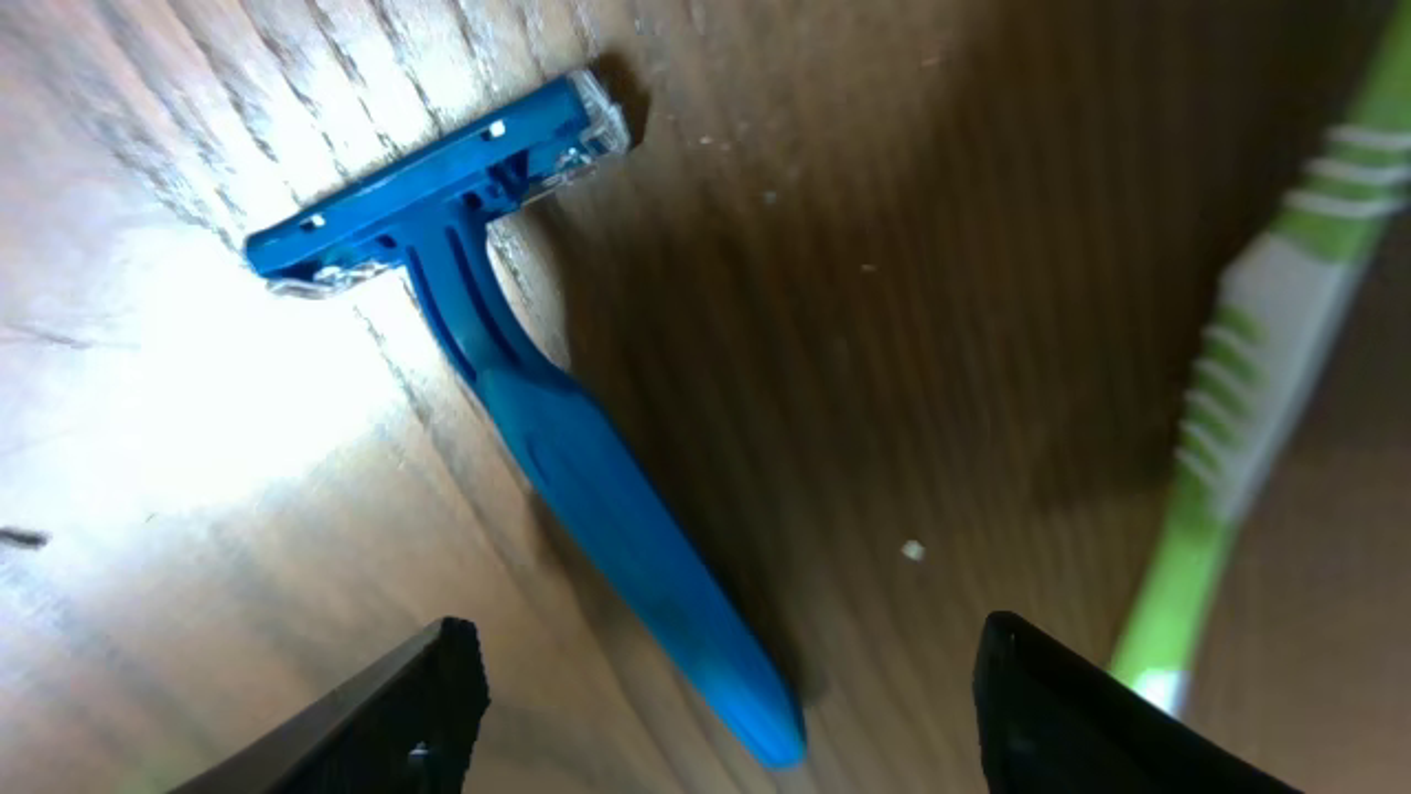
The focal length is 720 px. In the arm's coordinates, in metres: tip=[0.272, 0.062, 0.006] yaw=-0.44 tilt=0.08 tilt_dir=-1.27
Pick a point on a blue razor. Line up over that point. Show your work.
Blue razor: pixel (404, 219)
Where the gripper would land: (701, 613)
Offset right in the picture ~ -0.031 m
Offset up in the picture ~ 0.055 m
Picture right, in the arm's axes = (cos(yaw), sin(yaw)) = (cos(-0.44), sin(-0.44)) = (0.905, -0.426)
Picture up, in the arm's axes = (-sin(yaw), cos(yaw)) = (0.426, 0.905)
Move = offset right * picture right + offset up * picture up = -0.031 * (0.905, -0.426) + 0.055 * (0.426, 0.905) = (-0.005, 0.063) m
Goal = tip + move = (0.272, 0.062) + (-0.005, 0.063) = (0.267, 0.125) m
Distance to move = sqrt((-0.005)**2 + 0.063**2) = 0.063 m
Lined up to begin with (within 0.02 m)? 0.063 >= 0.02, so no
